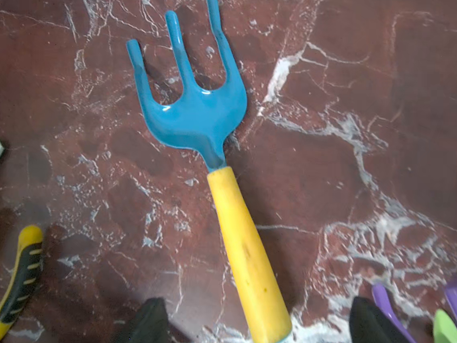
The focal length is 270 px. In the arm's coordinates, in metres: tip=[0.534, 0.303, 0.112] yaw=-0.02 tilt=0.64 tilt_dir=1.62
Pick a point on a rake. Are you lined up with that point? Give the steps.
Rake: pixel (211, 153)
Going straight down, the gripper lands at: (263, 269)
Gap right in the picture ≈ -0.036 m
Gap up in the picture ≈ 0.067 m
Picture right, in the arm's axes = (cos(yaw), sin(yaw)) = (cos(-0.02), sin(-0.02)) = (1.000, -0.020)
Picture up, in the arm's axes = (-sin(yaw), cos(yaw)) = (0.020, 1.000)
Move = gap right × picture right + gap up × picture up = -0.036 × (1.000, -0.020) + 0.067 × (0.020, 1.000) = (-0.035, 0.068) m
Goal = tip + move = (0.534, 0.303) + (-0.035, 0.068) = (0.499, 0.371) m
Distance to move = √((-0.035)² + 0.068²) = 0.076 m
Lined up (within 0.02 m)? 0.076 ≥ 0.02, so no
